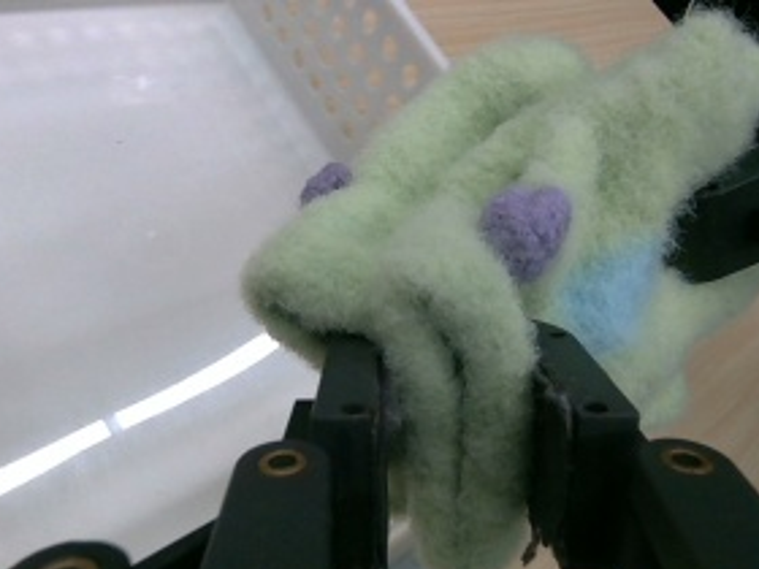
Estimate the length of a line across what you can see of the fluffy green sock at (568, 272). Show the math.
Real size ≈ 8.9 cm
Edges: (415, 98), (680, 399)
Apparent size = √((680 − 415)² + (399 − 98)²) = 401 px
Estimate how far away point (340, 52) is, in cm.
25.6
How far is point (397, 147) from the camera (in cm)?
10.8
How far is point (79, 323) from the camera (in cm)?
20.8
